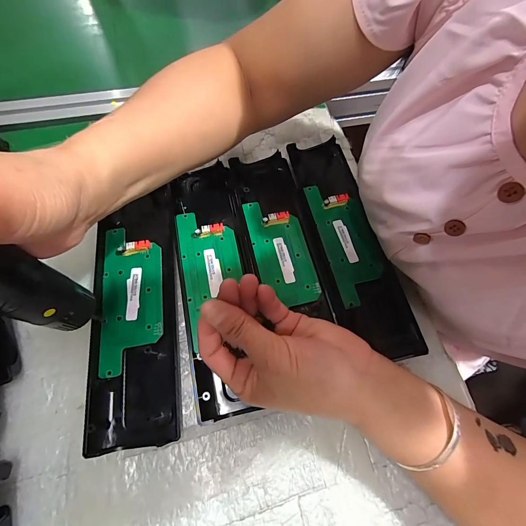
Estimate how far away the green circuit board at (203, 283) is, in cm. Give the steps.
Edges: (177, 215), (197, 353)
Physical span: about 13.2 cm
Span in the image = sqrt((197 - 177)^2 + (353 - 215)^2) = 139 px
Focal length: about 300 px
Distance from the camera = focal length * physical span / span in the image = 300 * 13.2 / 139 = 28.5 cm
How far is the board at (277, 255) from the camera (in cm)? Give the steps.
Edges: (257, 202), (289, 307)
Physical span: about 11.0 cm
Span in the image = sqrt((289 - 257)^2 + (307 - 202)^2) = 110 px
Distance from the camera = focal length * physical span / span in the image = 300 * 11.0 / 110 = 30.0 cm
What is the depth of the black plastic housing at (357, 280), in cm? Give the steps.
Edges: (305, 149), (394, 361)
Physical span: about 23.3 cm
Span in the image = sqrt((394 - 305)^2 + (361 - 149)^2) = 230 px
Distance from the camera = focal length * physical span / span in the image = 300 * 23.3 / 230 = 30.4 cm
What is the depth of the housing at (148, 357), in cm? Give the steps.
Edges: (133, 202), (133, 449)
Physical span: about 22.2 cm
Span in the image = 449 - 202 = 247 px
Distance from the camera = focal length * physical span / span in the image = 300 * 22.2 / 247 = 27.0 cm
